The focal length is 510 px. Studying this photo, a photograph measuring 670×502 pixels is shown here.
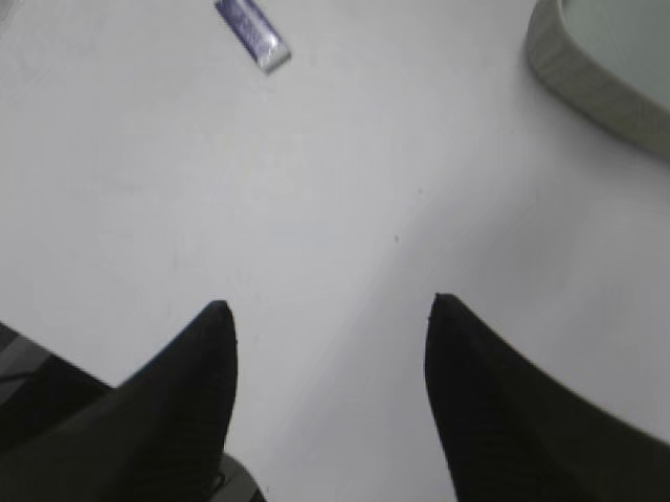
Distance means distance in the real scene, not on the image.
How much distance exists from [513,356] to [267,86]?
0.26 metres

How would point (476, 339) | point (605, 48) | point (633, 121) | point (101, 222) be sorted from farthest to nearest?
point (101, 222) > point (605, 48) > point (633, 121) > point (476, 339)

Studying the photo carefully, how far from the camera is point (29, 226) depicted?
1.071ft

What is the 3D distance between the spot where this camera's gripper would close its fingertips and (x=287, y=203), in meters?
0.20

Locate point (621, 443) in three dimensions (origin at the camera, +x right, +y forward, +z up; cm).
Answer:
(3.6, 6.7, -2.7)

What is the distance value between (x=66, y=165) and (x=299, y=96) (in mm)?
151

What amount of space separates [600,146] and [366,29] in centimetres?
15.3

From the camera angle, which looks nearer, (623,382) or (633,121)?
(633,121)

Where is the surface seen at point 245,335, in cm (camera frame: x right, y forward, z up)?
(-5.9, 32.5, -6.5)

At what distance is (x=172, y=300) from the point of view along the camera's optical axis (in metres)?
0.33

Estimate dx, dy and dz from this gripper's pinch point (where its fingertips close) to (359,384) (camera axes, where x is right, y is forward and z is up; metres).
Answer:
(0.015, 0.203, -0.071)

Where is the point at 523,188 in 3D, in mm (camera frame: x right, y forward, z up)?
(111, 308, 26)

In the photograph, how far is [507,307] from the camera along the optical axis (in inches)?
12.39

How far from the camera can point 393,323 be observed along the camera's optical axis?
319mm

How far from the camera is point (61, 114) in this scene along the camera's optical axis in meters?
0.32

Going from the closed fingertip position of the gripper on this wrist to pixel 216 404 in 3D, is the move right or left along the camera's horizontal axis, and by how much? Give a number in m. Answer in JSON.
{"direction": "left", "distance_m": 0.024}

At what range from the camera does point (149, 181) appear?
0.32 meters

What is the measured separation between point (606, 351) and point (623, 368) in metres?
0.01

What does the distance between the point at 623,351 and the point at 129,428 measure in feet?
1.04

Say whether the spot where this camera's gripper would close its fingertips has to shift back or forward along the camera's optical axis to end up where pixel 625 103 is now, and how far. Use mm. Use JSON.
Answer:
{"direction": "forward", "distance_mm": 100}

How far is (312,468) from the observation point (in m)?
0.33

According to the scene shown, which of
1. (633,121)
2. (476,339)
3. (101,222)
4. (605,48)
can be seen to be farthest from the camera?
(101,222)

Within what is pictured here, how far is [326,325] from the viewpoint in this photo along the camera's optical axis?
1.055ft

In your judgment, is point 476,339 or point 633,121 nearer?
point 476,339

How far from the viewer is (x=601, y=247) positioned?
12.14 inches

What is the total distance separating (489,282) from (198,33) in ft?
0.76

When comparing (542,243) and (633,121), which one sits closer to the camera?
(633,121)
